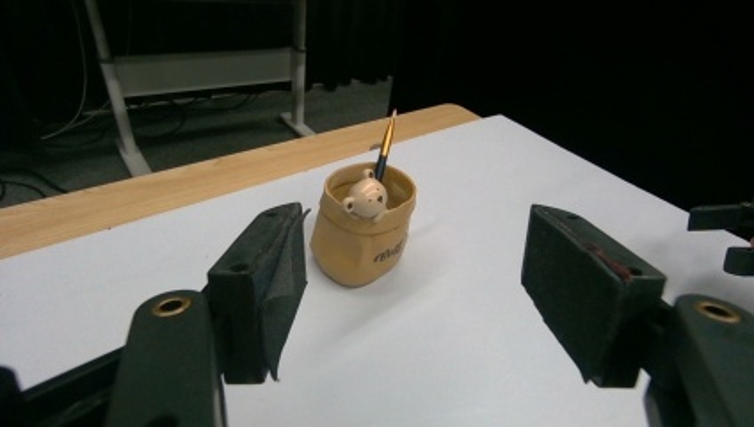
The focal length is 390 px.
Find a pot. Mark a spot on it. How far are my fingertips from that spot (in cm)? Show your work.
Where the fingertips would meet: at (410, 239), depth ≈ 11.4 cm
Pot: at (360, 228), depth ≈ 28.8 cm
Ahead = object depth − fingertip depth = 28.8 − 11.4 = 17.4 cm
Right of the fingertips ≈ -2.3 cm
Down from the fingertips ≈ 0.3 cm
Straight-line distance = √(ahead² + right² + down²) = √(17.4² + (-2.3)² + 0.3²) = 17.6 cm
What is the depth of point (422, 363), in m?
0.283
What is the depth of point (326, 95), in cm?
227.2
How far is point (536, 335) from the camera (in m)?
0.318
